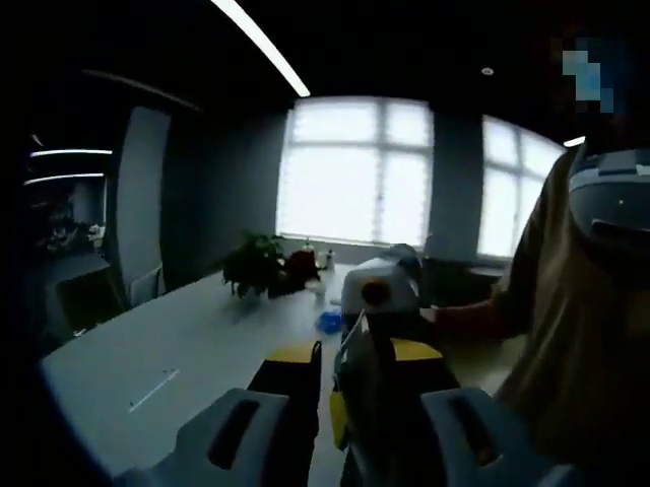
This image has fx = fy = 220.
camera to the spot at x=388, y=262 distance pls -> The camera sees the spot at x=388, y=262 at a depth of 0.22 m.
Along the viewing direction, how far away is the spot at x=259, y=168? -> From the lens, the spot at x=259, y=168 is about 2.33 m away.
Depth estimate for the spot at x=350, y=134, please. -> The spot at x=350, y=134 appears at a camera distance of 2.17 m.
What's the distance between the spot at x=259, y=168 and the spot at x=388, y=262? -> The segment joining the spot at x=259, y=168 and the spot at x=388, y=262 has a length of 2.58 m.
Now find how far the spot at x=267, y=157 is from the spot at x=293, y=124. -> From the spot at x=293, y=124 to the spot at x=267, y=157 it is 0.51 m.
Depth estimate for the spot at x=267, y=157, please. -> In camera coordinates, the spot at x=267, y=157 has a depth of 2.30 m.
Farther one, the spot at x=515, y=347 or the spot at x=293, y=124? -> Of the spot at x=515, y=347 and the spot at x=293, y=124, the more distant from the viewpoint is the spot at x=293, y=124.
